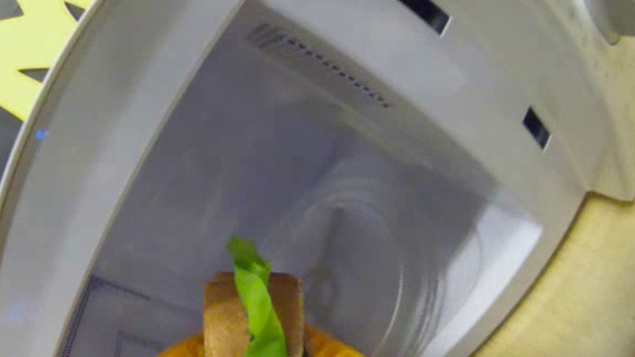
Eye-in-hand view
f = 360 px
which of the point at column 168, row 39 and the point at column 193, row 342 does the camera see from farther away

The point at column 193, row 342

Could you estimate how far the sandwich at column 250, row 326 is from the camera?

~10 cm

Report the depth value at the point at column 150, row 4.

~7 cm

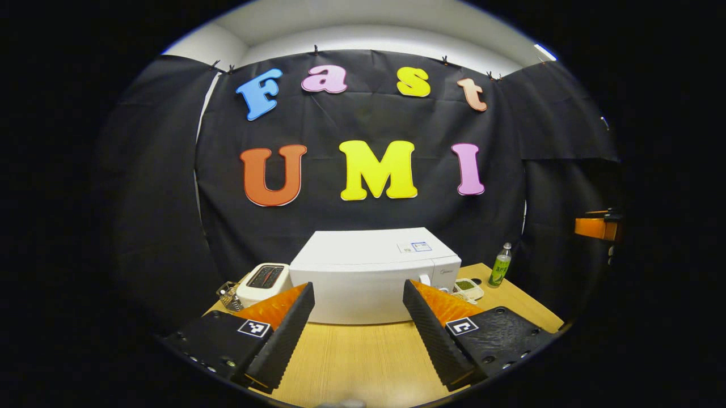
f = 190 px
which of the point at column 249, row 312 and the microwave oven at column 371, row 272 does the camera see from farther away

The microwave oven at column 371, row 272

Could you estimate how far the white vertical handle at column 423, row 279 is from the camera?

~35 cm

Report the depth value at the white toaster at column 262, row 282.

~39 cm

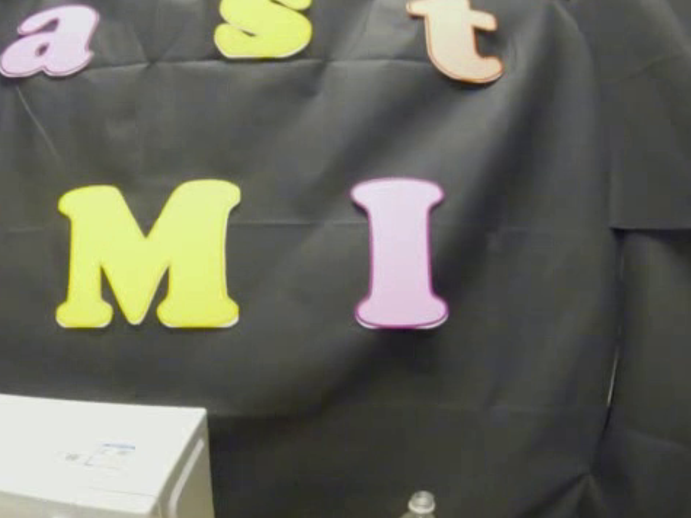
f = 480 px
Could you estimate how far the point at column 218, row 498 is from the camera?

~76 cm

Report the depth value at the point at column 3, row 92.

~76 cm

